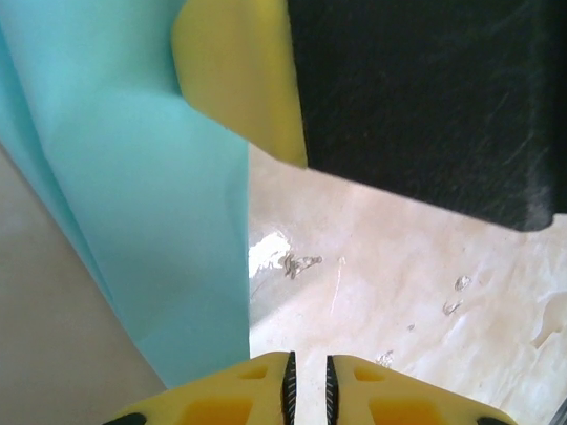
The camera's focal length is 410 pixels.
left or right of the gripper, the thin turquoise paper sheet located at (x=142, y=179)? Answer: left
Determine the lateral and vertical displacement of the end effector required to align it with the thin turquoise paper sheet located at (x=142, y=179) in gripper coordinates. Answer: left by 3.6cm and up by 4.2cm
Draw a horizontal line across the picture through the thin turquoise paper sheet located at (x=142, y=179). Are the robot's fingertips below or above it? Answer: below
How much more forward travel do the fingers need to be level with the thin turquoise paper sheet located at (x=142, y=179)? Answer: 1.1cm
